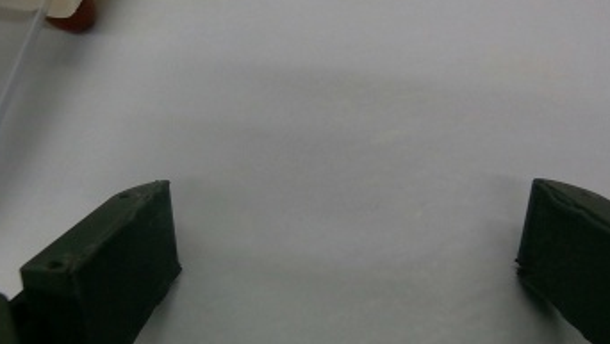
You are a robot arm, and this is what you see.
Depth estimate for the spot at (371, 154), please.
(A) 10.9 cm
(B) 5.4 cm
A

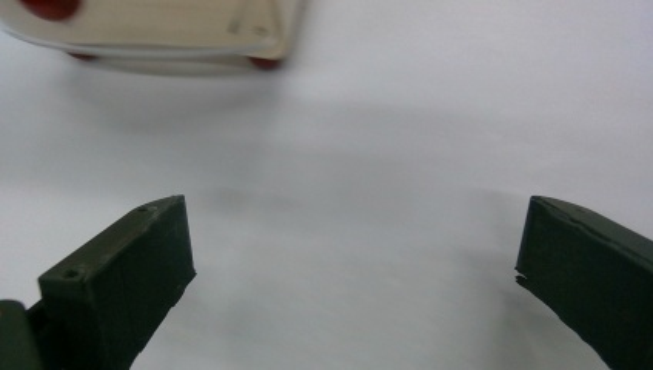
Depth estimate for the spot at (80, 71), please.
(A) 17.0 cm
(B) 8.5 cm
A

